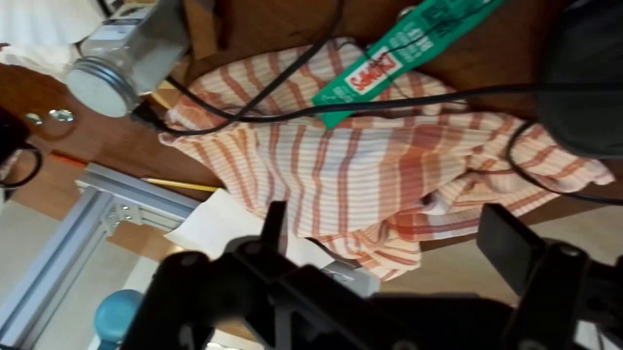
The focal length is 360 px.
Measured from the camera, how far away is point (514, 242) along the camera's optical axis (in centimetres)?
13.1

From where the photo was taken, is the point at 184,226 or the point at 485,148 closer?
the point at 485,148

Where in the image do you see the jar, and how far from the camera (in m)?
(112, 82), 0.231 m

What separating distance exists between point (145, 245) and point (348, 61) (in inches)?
28.60

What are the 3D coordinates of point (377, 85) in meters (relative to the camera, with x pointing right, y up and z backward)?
(0.049, 0.070, -0.274)

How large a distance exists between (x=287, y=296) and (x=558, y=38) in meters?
0.231

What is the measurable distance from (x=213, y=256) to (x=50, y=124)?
0.317 meters

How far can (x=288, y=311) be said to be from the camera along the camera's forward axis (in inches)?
3.69

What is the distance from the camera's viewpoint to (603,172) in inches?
12.46

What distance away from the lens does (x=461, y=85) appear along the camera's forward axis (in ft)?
0.967

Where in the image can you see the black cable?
[370, 104]

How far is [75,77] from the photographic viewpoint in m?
0.230

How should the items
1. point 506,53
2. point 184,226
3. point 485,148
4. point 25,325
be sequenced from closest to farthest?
point 506,53 < point 485,148 < point 25,325 < point 184,226

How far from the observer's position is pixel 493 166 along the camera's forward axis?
346 mm

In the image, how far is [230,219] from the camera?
1.791 feet

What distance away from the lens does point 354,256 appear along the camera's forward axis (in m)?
0.509

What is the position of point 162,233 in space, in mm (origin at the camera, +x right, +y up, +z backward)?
(-300, -113, -706)

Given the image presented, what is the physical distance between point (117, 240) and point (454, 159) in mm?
810

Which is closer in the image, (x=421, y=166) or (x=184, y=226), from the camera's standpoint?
(x=421, y=166)
